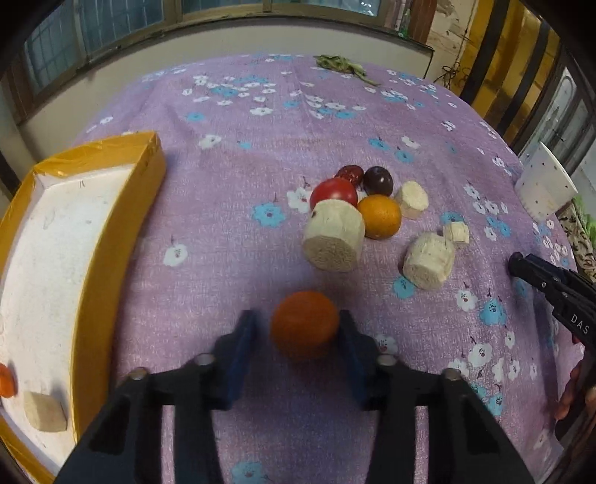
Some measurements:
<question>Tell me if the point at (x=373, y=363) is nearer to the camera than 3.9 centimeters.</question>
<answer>no</answer>
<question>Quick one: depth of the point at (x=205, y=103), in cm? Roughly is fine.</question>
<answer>about 24 centimeters</answer>
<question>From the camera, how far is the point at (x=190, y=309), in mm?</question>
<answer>about 124 millimeters</answer>
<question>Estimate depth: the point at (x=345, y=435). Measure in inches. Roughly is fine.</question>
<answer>about 4 inches</answer>
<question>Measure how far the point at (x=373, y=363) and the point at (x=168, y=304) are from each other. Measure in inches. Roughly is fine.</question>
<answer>about 5 inches</answer>
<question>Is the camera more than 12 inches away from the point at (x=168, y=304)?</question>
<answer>no</answer>
